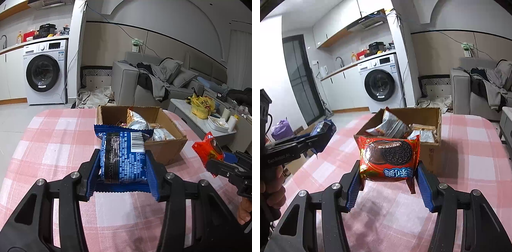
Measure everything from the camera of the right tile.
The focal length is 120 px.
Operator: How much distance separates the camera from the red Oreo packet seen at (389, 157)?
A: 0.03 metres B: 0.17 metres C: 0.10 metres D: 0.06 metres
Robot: C
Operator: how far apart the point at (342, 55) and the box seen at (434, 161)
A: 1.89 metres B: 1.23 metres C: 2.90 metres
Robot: C
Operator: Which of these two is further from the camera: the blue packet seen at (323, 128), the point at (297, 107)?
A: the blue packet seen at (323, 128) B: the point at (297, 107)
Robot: B
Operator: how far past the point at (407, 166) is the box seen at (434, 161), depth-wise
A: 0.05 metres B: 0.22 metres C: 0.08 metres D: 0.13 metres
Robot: D
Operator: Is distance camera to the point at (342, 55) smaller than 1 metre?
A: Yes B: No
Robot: B
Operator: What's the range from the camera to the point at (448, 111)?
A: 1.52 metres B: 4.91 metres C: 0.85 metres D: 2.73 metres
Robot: A
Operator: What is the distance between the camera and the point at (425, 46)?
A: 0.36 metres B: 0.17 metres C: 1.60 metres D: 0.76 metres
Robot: C
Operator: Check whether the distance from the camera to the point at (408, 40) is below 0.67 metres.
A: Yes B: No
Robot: B
